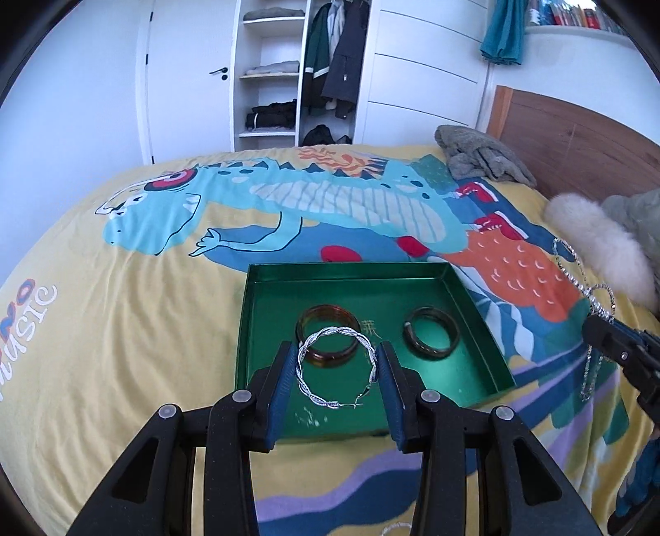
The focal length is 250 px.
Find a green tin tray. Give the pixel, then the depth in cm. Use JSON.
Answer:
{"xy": [264, 330], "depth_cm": 28.9}

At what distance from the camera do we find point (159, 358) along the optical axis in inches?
9.35

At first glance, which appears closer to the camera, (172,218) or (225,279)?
(225,279)

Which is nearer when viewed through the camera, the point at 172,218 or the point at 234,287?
the point at 234,287

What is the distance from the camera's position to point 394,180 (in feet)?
2.263

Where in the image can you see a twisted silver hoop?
(335, 365)

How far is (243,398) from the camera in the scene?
77mm

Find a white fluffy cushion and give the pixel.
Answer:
(598, 243)

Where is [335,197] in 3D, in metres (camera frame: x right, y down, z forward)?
(-0.001, -0.185, 0.542)

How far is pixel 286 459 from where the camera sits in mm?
186

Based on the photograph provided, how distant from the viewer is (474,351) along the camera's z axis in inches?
11.49

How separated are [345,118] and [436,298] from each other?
1.493m

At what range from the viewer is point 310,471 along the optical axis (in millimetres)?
179

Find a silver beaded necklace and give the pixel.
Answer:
(578, 280)

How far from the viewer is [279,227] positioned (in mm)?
445

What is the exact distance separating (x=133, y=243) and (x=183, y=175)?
39.7 centimetres

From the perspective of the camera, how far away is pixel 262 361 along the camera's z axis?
0.847 feet

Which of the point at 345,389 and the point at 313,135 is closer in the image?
the point at 345,389

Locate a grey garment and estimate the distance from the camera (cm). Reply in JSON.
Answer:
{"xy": [483, 155], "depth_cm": 59.9}

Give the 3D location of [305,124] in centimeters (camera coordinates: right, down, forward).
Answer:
(-19.1, -98.5, 137.1)

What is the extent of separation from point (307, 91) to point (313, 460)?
155.5cm

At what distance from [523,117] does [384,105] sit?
738mm

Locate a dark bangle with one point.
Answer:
(432, 336)
